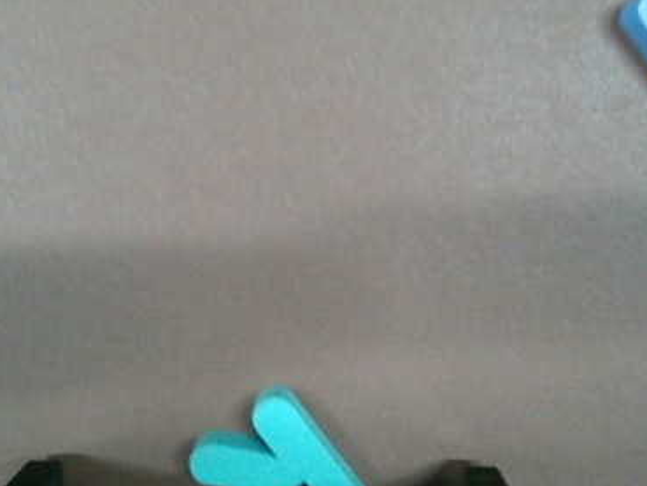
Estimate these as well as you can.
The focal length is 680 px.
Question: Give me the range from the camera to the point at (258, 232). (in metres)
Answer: 0.143

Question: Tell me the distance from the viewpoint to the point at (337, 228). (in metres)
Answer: 0.143

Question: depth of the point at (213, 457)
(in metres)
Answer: 0.138

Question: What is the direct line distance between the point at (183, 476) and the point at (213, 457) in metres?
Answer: 0.012

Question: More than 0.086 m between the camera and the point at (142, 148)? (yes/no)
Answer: Yes.

